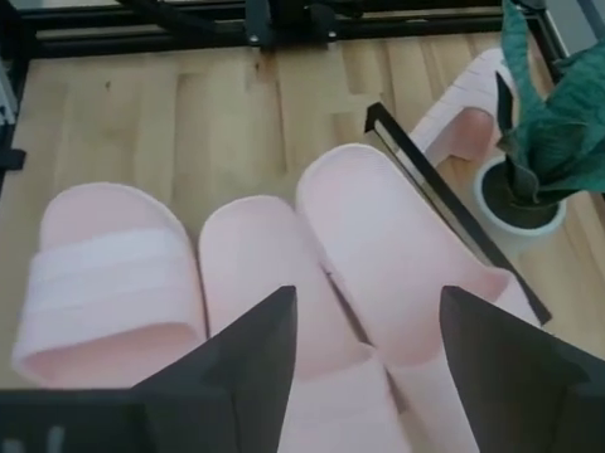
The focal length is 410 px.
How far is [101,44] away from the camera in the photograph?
0.59 meters

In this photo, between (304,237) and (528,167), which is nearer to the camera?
(304,237)

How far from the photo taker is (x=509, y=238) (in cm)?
39.9

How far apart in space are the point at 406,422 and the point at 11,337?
41.3 cm

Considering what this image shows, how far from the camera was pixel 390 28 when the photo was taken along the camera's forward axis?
1.938 feet

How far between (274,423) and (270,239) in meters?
0.20

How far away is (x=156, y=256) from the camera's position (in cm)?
26.2

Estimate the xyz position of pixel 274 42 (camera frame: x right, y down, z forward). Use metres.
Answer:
(-0.039, -0.258, 0.577)

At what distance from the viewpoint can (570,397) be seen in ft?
0.18

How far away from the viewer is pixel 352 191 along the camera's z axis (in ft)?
0.87

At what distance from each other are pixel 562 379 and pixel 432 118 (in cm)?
41.5

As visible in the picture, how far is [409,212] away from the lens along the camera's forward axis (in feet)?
0.88

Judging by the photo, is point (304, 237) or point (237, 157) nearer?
point (304, 237)

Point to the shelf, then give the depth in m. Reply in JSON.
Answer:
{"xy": [440, 194], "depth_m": 0.281}

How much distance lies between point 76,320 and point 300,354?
0.13 m

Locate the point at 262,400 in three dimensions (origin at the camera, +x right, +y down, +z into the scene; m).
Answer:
(-0.007, 0.030, 0.070)

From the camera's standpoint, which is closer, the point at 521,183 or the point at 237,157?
the point at 521,183

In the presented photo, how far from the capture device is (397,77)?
566mm
